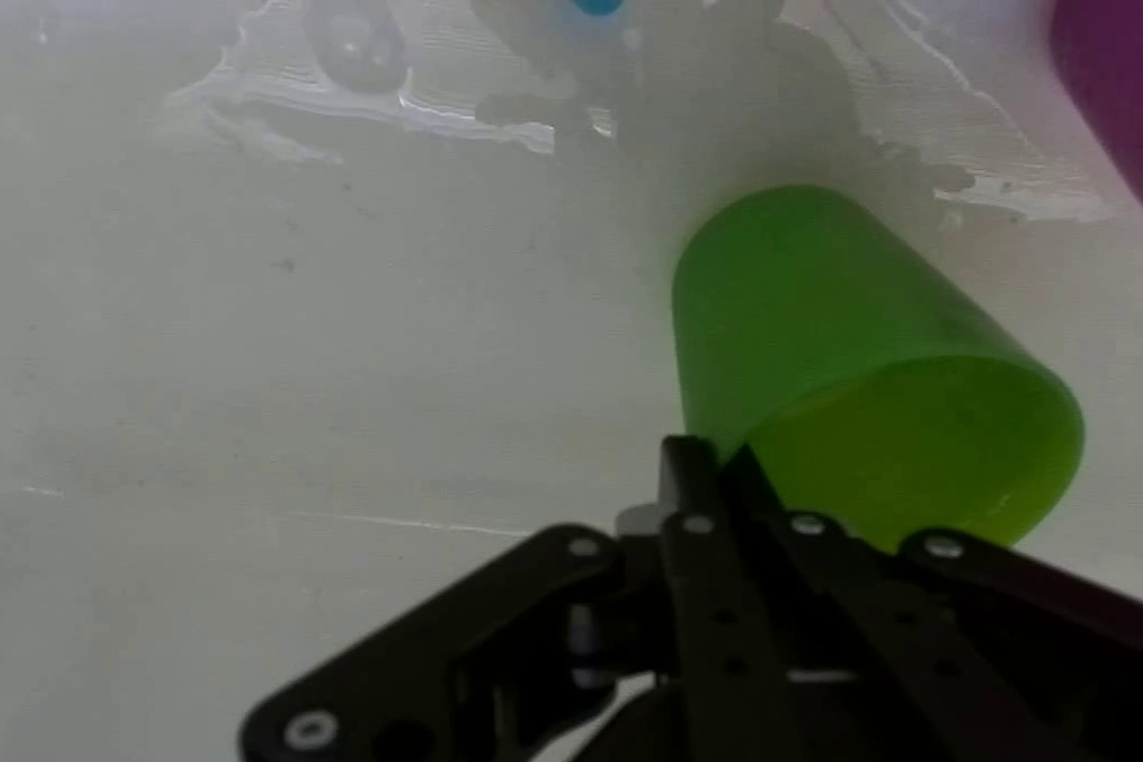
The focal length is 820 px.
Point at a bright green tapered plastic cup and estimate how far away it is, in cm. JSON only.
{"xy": [855, 374], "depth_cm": 14.5}
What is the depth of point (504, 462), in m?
0.275
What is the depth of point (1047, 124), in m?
0.198
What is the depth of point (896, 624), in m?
0.095
